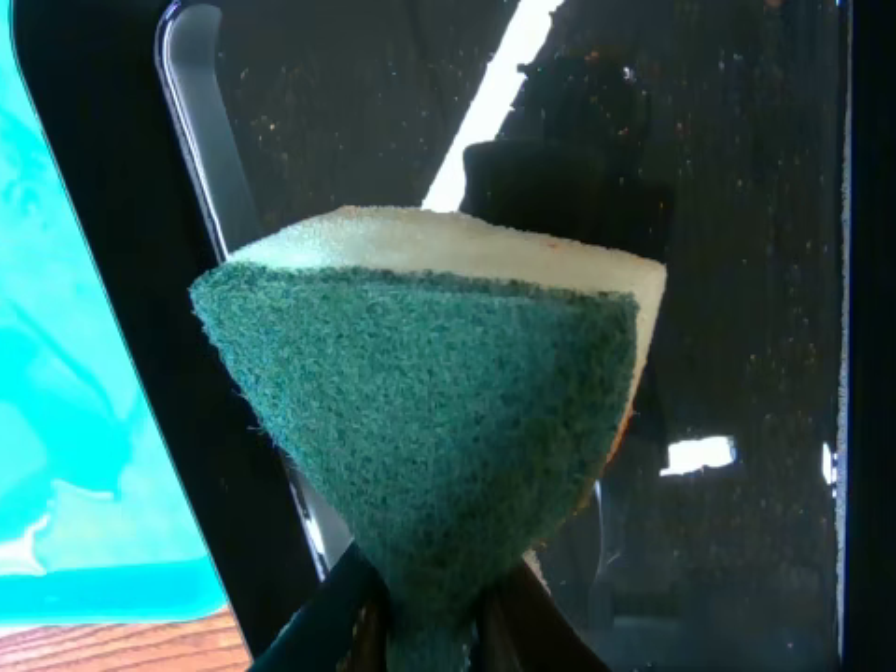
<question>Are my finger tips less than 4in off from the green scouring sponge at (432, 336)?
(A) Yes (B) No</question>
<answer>(A)</answer>
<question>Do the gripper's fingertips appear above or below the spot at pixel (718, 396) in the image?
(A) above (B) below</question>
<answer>(B)</answer>
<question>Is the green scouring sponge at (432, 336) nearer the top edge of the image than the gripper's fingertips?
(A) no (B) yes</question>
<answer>(B)</answer>
